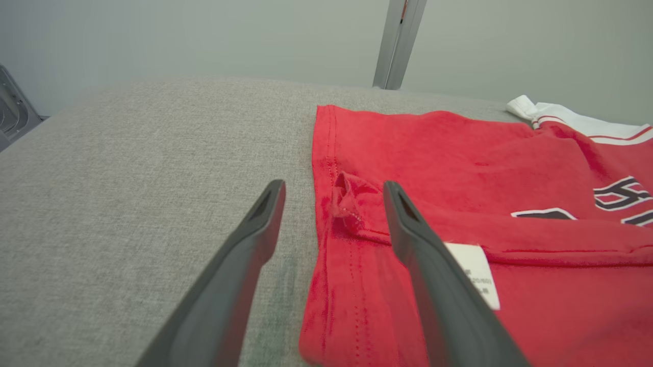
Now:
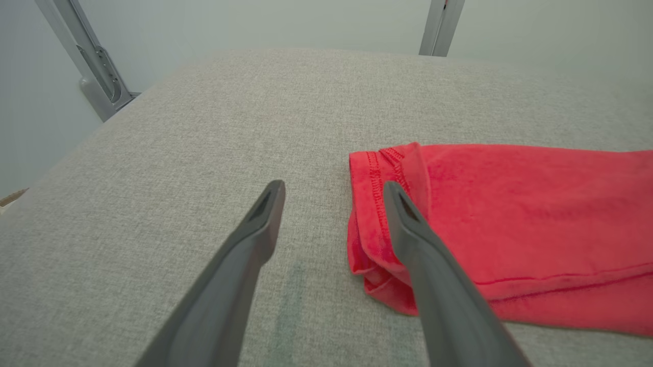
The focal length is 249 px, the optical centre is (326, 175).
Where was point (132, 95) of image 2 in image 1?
[42, 118]
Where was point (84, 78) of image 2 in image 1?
out of view
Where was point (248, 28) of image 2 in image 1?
[181, 49]
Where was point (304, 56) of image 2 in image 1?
[231, 101]
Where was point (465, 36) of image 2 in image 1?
[418, 68]
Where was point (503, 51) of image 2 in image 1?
[455, 85]
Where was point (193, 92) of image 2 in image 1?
[57, 162]
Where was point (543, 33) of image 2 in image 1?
[493, 68]
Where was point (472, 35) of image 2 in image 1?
[425, 68]
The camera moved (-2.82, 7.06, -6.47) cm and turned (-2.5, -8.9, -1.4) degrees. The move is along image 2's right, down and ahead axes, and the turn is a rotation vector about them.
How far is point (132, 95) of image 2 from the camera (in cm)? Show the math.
In image 1: (42, 118)
Lens distortion: too large to triangulate
Estimated depth ≈ 87.2 cm
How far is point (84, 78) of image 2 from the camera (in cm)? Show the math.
In image 1: out of view, so can't triangulate
Estimated depth ≈ 56.2 cm
